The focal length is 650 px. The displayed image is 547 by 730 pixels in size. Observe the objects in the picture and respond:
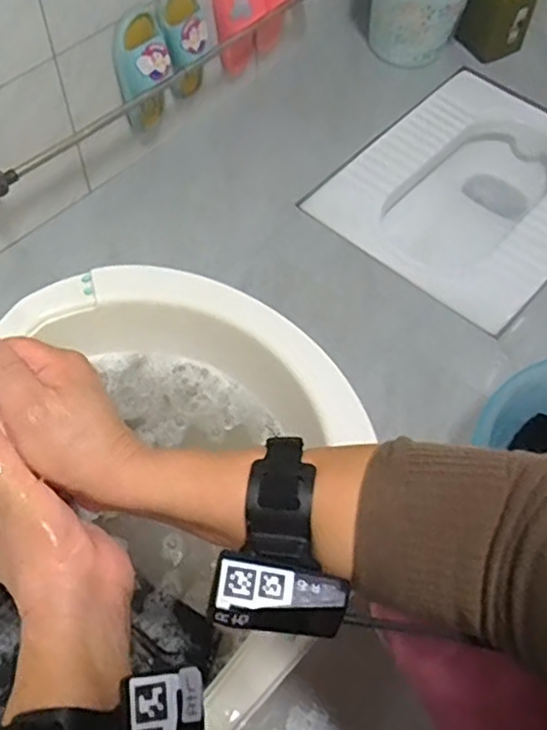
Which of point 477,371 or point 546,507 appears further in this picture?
point 477,371

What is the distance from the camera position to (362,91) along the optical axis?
142.6 centimetres

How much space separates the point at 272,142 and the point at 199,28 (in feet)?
0.99

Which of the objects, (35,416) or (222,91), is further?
(222,91)

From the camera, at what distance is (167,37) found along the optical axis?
3.509ft

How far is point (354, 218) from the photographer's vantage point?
121.4 centimetres

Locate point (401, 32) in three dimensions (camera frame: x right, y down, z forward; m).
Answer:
(0.263, -0.688, 1.347)

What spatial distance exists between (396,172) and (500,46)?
0.49 meters

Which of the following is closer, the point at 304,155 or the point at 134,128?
the point at 134,128

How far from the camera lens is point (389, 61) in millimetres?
1429

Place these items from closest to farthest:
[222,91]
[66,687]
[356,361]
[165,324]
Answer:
1. [66,687]
2. [165,324]
3. [356,361]
4. [222,91]

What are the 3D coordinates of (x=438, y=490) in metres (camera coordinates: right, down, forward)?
(0.083, 0.063, 0.331)

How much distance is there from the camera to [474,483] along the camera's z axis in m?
0.33

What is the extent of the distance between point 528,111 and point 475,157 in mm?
137

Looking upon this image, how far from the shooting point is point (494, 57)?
1.54 m

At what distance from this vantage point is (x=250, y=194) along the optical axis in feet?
4.17

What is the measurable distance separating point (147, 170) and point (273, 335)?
58.6 cm

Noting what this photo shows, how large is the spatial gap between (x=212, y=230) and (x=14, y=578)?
3.019 feet

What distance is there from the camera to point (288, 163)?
1.37 metres

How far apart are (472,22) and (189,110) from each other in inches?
28.19

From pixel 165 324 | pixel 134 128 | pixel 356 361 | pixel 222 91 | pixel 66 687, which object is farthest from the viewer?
pixel 222 91

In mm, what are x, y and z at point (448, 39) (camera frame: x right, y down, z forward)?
(389, -727, 1458)

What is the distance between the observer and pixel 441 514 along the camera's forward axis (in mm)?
325
